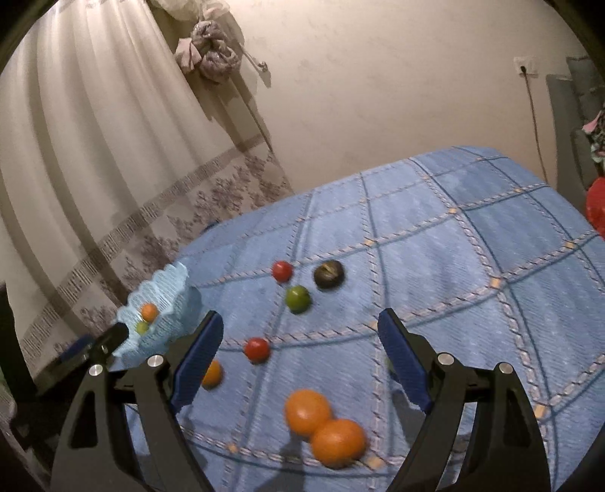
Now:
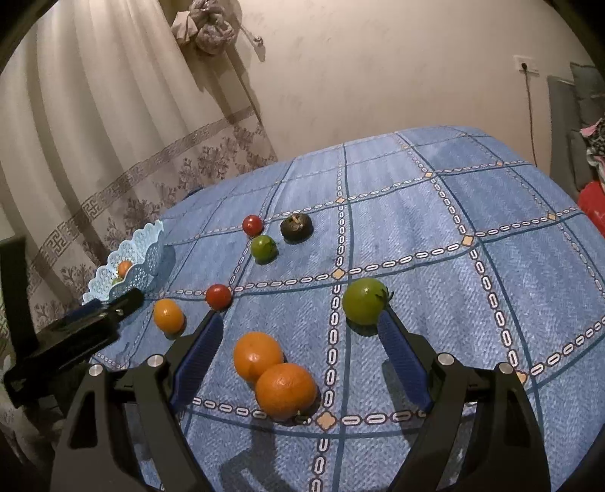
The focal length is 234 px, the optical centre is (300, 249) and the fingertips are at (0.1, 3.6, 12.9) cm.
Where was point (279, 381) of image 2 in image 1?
[336, 438]
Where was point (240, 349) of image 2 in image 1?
[292, 407]
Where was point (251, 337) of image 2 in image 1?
[301, 394]
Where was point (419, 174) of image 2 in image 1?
[443, 210]
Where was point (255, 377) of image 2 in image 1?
[310, 433]
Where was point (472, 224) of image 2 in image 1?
[498, 265]
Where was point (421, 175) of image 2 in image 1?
[445, 211]
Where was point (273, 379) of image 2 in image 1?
[330, 437]
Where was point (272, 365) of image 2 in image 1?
[325, 422]
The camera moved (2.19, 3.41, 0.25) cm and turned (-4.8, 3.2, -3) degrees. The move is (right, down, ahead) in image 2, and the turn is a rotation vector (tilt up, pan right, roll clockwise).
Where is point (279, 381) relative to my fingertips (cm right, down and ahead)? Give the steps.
Match in image 1: (336, 438)
Lens distortion: too large to triangulate
Depth by eye ≈ 11.8 cm
Right of the camera ≈ -1.2 cm
Down from the camera ≈ 7.5 cm
From the fingertips = (right, down, depth) - fingertips = (-1.2, 7.5, 11.8) - (0.1, 3.6, 12.9) = (-1.3, 3.9, -1.1) cm
Would the fingertips close on that exact spot? no
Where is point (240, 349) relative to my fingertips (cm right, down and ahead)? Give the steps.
Match in image 1: (292, 407)
Lens distortion: too large to triangulate
Depth by eye ≈ 14.9 cm
Right of the camera ≈ -4.2 cm
Down from the camera ≈ 7.0 cm
From the fingertips = (right, down, depth) - fingertips = (-4.2, 7.0, 14.9) - (0.1, 3.6, 12.9) = (-4.3, 3.4, 2.0) cm
Would the fingertips close on that exact spot? no
